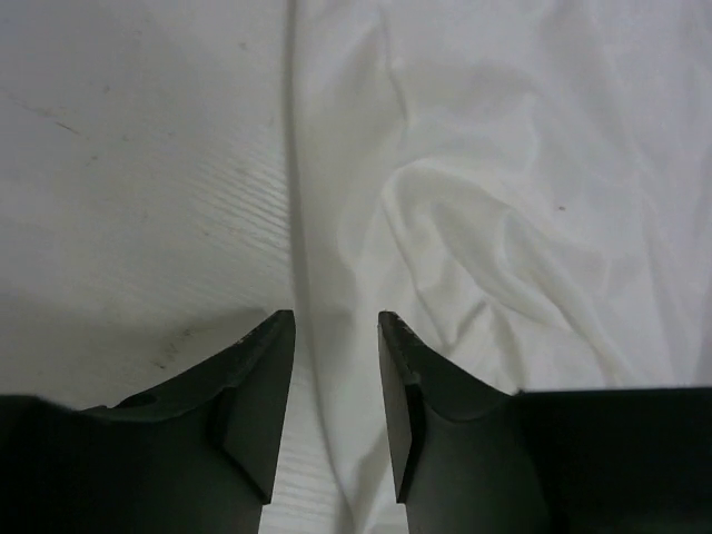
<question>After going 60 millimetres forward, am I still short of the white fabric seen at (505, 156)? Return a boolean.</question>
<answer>True</answer>
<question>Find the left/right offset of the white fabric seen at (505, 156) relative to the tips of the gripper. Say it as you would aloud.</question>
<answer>Right: eighty-one millimetres.</answer>
